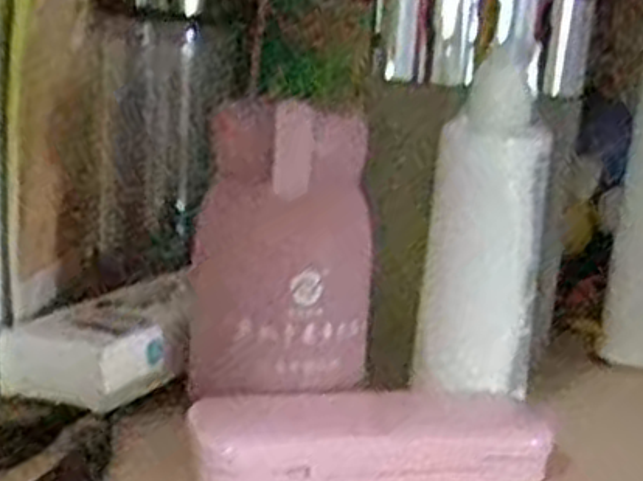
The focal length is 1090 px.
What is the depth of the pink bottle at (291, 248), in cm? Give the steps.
Edge pixels: (286, 99), (278, 394)
Real size: about 12.0 cm
Apparent size = sqrt((286 - 278)^2 + (394 - 99)^2) = 295 px
Distance = focal length * real size / apparent size = 1090 * 12.0 / 295 = 44.3 cm
